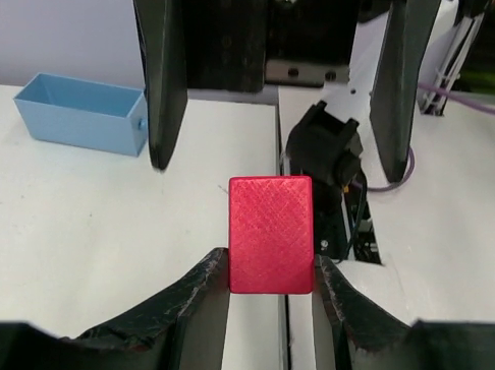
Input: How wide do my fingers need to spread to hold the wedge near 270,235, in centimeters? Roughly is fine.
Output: ~3 centimeters.
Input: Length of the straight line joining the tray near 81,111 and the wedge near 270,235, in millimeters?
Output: ~517 millimeters.
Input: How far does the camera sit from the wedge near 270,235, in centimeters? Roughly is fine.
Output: ~14 centimeters.
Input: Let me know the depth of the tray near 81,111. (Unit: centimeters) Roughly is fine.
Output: ~55 centimeters.
